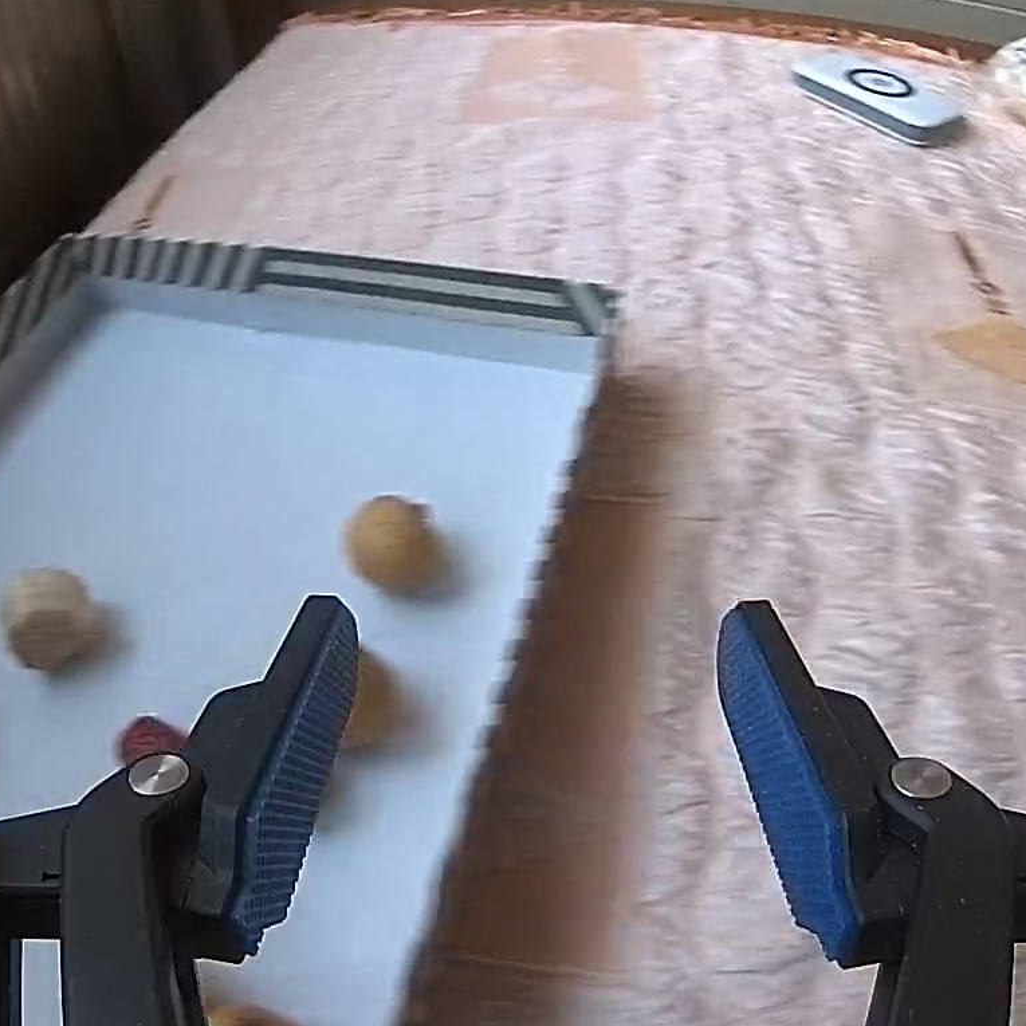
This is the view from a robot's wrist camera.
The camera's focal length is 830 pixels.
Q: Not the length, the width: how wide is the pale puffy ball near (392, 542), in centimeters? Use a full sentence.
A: Measured across, the pale puffy ball near (392, 542) comes to 2.2 cm.
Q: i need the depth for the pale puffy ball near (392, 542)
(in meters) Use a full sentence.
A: The pale puffy ball near (392, 542) is at a depth of 0.203 m.
